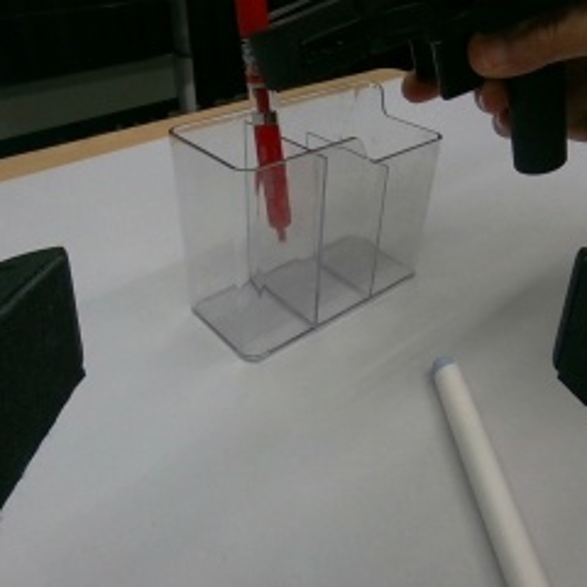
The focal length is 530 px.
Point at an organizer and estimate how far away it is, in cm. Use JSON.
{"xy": [277, 280], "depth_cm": 24.7}
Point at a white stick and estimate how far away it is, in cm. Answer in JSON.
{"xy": [507, 531], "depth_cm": 18.4}
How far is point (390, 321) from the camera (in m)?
0.293
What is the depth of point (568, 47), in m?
0.193
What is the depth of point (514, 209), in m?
0.394
